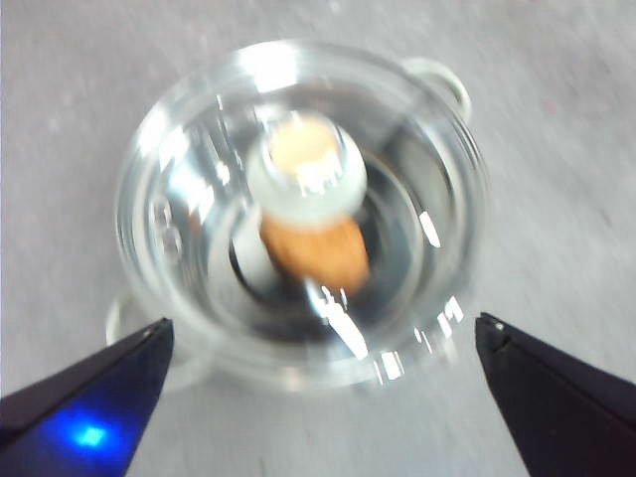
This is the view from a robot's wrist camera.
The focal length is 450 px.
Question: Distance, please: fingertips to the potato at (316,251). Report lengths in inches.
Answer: 8 inches away.

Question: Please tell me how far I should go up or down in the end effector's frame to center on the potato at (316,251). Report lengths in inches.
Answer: The gripper should go 2 inches down.

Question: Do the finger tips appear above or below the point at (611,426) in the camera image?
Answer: The finger tips appear above the point at (611,426) in the camera image.

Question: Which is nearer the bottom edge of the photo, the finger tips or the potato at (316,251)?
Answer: The finger tips are closer to the bottom edge than the potato at (316,251).

